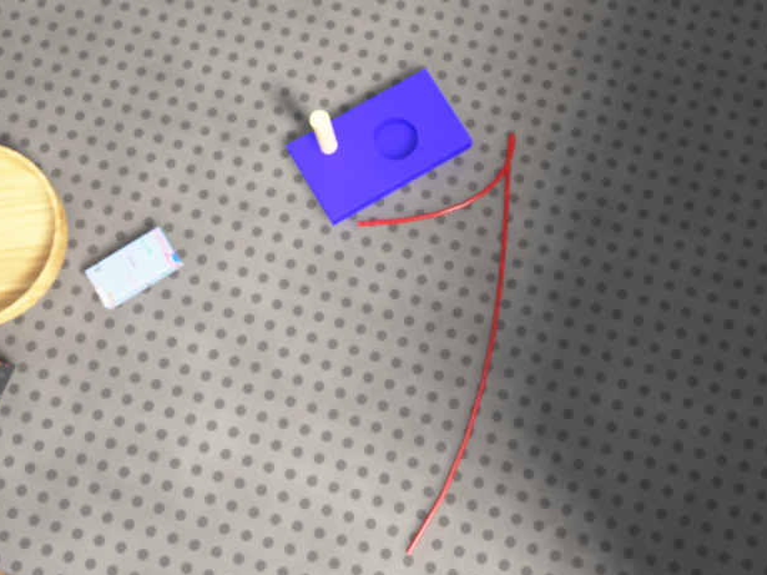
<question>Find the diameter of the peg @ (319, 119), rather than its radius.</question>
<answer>12 millimetres</answer>
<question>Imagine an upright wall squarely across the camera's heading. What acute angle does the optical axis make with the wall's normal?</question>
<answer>77°</answer>
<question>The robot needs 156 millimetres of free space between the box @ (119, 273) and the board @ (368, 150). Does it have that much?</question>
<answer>no</answer>
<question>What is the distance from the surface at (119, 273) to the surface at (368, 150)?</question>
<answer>185 millimetres</answer>
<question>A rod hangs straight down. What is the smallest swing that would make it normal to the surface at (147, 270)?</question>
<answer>1°</answer>
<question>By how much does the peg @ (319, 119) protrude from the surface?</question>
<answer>42 millimetres</answer>
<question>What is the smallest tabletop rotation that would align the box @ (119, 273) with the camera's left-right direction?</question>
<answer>33°</answer>
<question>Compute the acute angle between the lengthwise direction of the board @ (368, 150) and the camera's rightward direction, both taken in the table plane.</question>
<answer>30°</answer>
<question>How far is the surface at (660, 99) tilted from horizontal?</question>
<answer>0°</answer>
